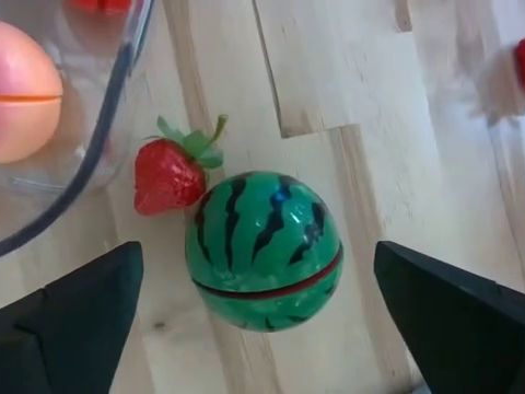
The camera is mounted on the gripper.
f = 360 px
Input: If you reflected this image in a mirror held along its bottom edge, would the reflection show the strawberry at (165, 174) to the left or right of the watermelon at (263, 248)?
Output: Left
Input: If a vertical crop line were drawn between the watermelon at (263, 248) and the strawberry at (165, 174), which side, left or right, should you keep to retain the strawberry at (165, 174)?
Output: Left
